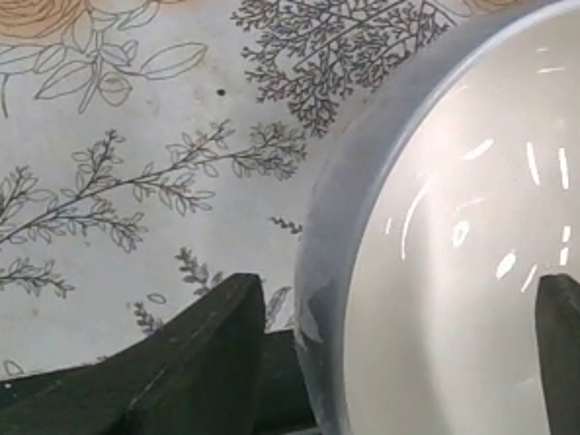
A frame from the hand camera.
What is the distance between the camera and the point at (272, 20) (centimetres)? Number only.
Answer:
25.8
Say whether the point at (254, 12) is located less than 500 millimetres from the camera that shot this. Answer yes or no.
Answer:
yes
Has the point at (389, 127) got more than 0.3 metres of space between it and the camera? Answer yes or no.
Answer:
no
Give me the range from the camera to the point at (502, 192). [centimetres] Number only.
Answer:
18.3
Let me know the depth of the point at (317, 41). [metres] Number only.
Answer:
0.260
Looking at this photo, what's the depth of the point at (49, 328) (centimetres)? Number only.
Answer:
25.2
